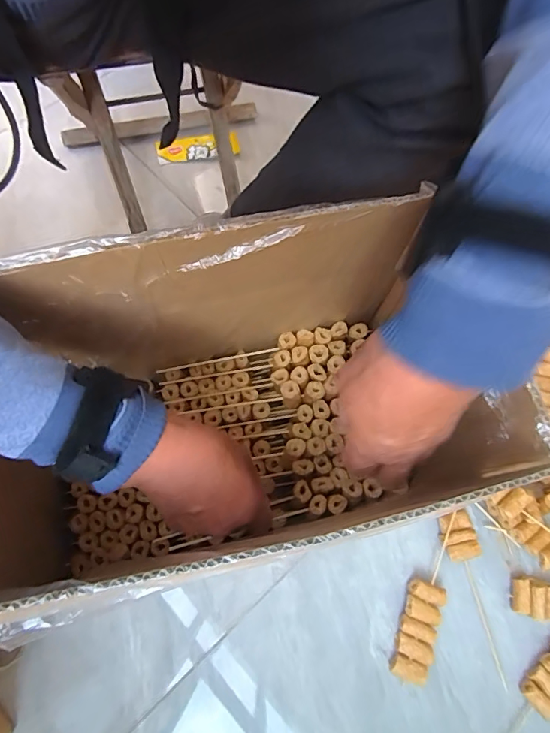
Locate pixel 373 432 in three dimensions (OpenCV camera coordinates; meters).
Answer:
(0.058, 0.039, 0.262)

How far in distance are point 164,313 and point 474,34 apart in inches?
10.87

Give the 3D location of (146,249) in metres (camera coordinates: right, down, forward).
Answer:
(-0.084, -0.076, 0.290)

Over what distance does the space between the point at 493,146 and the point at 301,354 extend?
299mm

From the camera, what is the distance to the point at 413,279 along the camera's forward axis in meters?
0.221

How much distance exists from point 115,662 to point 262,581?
6.97 inches

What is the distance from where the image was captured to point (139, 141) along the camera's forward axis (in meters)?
0.734

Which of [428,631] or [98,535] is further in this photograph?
[428,631]

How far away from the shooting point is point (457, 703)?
0.486 metres

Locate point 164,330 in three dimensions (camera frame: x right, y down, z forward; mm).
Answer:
(-100, -32, 403)

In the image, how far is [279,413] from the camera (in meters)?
0.471

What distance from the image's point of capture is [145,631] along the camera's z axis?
19.40 inches

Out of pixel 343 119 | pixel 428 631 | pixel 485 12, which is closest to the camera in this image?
pixel 485 12

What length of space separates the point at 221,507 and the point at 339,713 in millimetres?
336

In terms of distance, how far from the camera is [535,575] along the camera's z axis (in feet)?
1.734

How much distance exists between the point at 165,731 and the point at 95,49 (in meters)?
0.636

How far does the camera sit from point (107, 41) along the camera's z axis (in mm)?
347

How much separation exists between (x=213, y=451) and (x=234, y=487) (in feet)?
0.106

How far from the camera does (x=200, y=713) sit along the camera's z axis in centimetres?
47.1

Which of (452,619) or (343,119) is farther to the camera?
(452,619)

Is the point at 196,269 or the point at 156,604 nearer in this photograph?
the point at 196,269

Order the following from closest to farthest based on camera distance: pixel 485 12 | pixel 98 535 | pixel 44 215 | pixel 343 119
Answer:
1. pixel 485 12
2. pixel 343 119
3. pixel 98 535
4. pixel 44 215

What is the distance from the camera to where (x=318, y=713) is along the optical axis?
476mm
